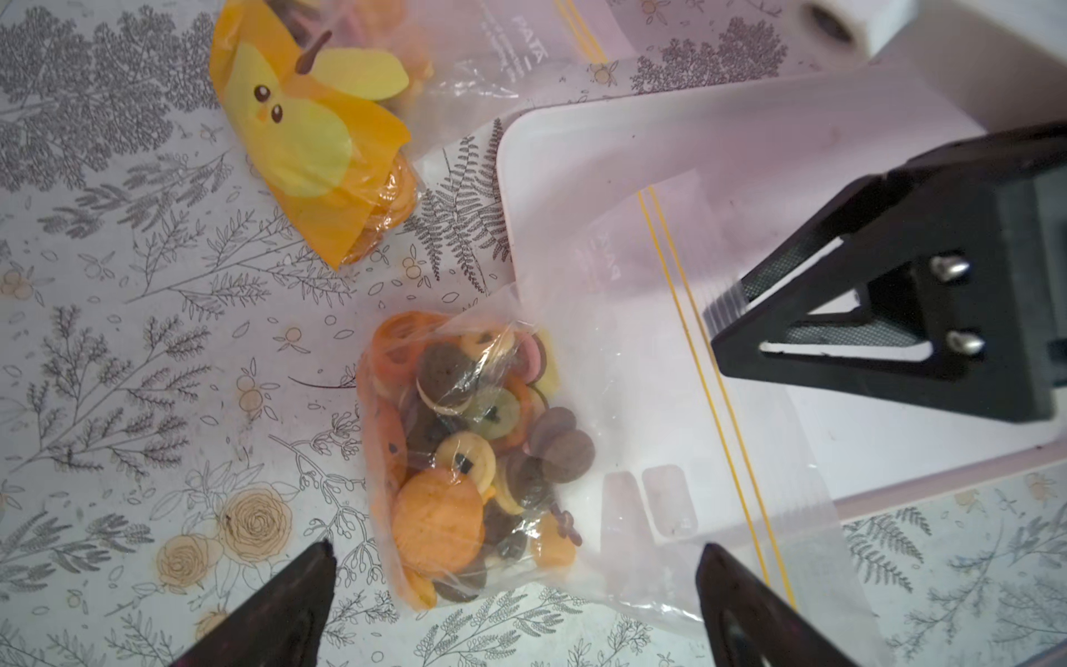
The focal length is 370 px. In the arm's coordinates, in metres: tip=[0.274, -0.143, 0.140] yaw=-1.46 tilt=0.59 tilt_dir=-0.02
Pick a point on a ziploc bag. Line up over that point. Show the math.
Ziploc bag: pixel (472, 454)
Spot straight below the gripper: (507, 485)
Gap right in the picture ≈ -0.016 m
Gap up in the picture ≈ 0.014 m
Picture right, in the arm's axes = (cos(yaw), sin(yaw)) = (cos(-1.46), sin(-1.46)) = (0.111, -0.994)
Picture up, in the arm's axes = (-sin(yaw), cos(yaw)) = (0.994, 0.111)
Move = gap right × picture right + gap up × picture up = -0.016 × (0.111, -0.994) + 0.014 × (0.994, 0.111) = (0.012, 0.017) m
New position = tip + move = (0.274, -0.143) + (0.012, 0.017) = (0.286, -0.126) m
Length of the move = √(0.012² + 0.017²) = 0.021 m
Lined up already (within 0.02 m)? 0.021 ≥ 0.02, so no
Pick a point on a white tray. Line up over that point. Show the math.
White tray: pixel (583, 154)
Spot straight below the gripper: (507, 485)
Gap right in the picture ≈ 0.052 m
Gap up in the picture ≈ 0.182 m
Picture right, in the arm's axes = (cos(yaw), sin(yaw)) = (cos(-1.46), sin(-1.46)) = (0.111, -0.994)
Picture up, in the arm's axes = (-sin(yaw), cos(yaw)) = (0.994, 0.111)
Move = gap right × picture right + gap up × picture up = 0.052 × (0.111, -0.994) + 0.182 × (0.994, 0.111) = (0.187, -0.031) m
New position = tip + move = (0.274, -0.143) + (0.187, -0.031) = (0.461, -0.174) m
Length of the move = √(0.187² + (-0.031)²) = 0.190 m
Lined up already (within 0.02 m)? 0.190 ≥ 0.02, so no
